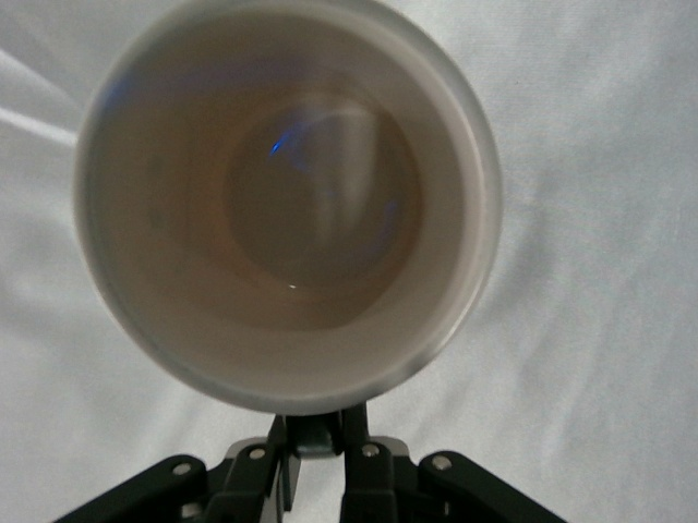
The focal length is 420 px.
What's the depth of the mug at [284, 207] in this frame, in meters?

0.166

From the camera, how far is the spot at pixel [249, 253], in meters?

0.166

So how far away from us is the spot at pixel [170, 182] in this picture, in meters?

0.129

